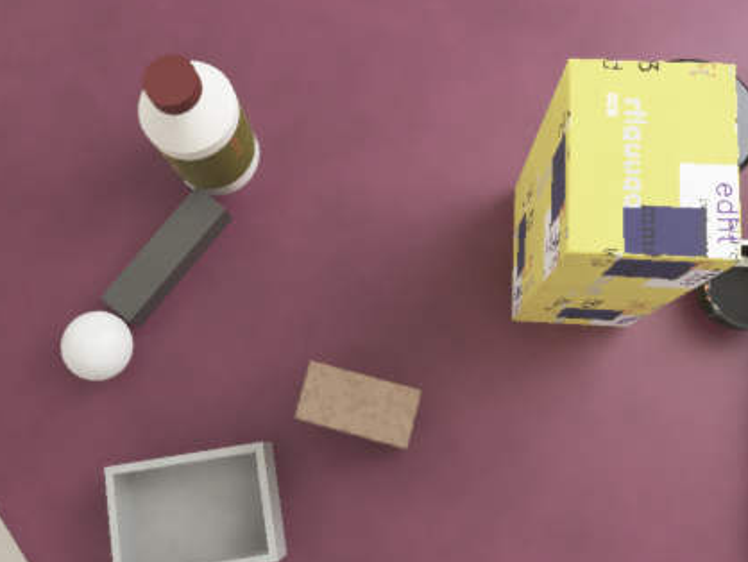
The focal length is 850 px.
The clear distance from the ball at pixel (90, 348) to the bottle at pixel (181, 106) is 3.8 inches.
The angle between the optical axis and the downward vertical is 12°.
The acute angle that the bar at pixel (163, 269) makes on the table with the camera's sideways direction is 51°.
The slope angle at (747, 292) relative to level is 0°.
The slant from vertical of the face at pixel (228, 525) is 90°.
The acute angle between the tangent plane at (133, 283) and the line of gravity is 90°.
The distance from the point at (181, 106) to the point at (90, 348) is 6.2 inches.
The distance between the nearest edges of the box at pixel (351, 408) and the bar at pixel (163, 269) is 4.5 inches.
